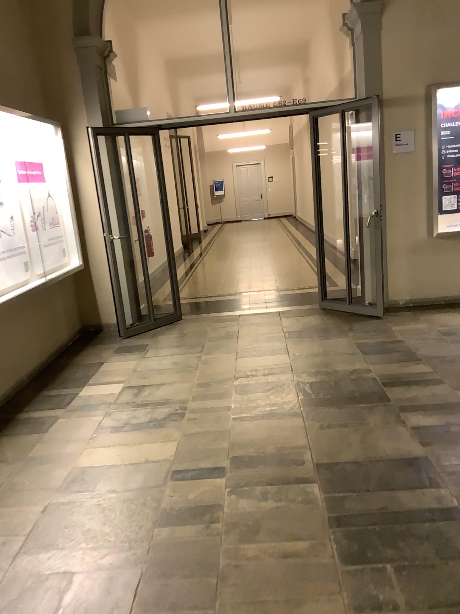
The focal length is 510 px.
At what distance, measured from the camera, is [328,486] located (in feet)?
8.02

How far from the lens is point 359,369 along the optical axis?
3.86 m

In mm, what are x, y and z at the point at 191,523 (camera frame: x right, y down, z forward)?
(-167, 996, 2283)

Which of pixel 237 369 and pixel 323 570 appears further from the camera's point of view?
pixel 237 369

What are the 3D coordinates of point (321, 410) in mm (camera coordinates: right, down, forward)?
(588, 701, 3254)

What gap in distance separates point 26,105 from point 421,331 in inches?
163

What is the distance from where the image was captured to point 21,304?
4.18 m

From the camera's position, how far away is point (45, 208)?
4734 millimetres

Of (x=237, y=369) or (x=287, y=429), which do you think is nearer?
(x=287, y=429)

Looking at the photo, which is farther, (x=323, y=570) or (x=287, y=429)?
(x=287, y=429)

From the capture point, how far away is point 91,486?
2.65 m

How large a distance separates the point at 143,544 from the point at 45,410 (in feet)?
5.85

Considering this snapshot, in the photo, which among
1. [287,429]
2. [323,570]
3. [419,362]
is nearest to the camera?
[323,570]

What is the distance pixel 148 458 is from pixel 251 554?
1.01 m

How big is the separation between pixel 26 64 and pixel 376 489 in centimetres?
469

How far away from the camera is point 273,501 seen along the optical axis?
238cm

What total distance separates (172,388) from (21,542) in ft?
5.64

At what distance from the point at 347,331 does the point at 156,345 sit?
6.02 feet

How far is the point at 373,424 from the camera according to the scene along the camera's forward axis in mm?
3002

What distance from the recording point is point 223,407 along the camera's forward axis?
3.44m

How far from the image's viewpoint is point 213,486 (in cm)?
255

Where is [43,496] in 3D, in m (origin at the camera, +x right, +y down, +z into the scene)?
(-0.95, 1.00, 2.60)

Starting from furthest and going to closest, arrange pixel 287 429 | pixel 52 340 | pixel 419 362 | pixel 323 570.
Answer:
1. pixel 52 340
2. pixel 419 362
3. pixel 287 429
4. pixel 323 570
